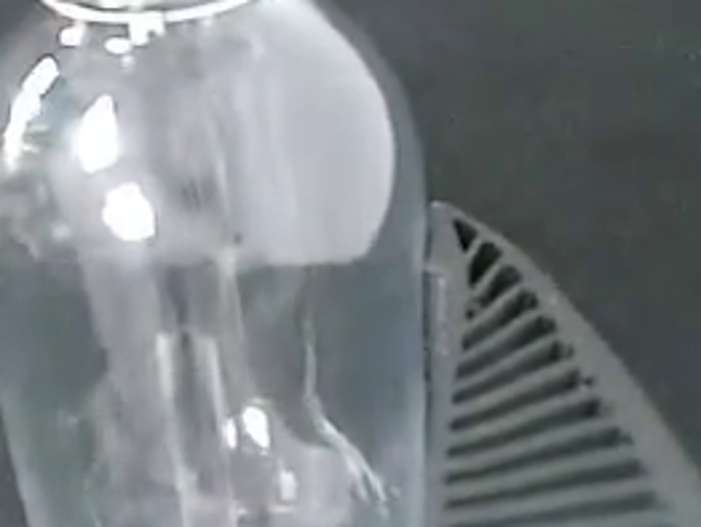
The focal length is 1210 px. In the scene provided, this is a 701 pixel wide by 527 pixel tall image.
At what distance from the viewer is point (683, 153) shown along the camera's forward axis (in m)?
0.259

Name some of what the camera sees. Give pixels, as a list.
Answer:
- clear plastic bottle (180, 119)

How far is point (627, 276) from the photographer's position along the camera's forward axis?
0.824 feet

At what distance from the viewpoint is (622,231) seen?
0.832 feet

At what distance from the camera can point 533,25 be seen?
0.876 ft

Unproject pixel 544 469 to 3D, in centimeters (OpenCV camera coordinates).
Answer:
(1.4, 1.5, 9.9)

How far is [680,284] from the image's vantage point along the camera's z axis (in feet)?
0.824

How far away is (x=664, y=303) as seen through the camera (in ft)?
0.820

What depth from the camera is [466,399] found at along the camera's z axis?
10.7cm

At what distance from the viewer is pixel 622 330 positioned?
248 mm
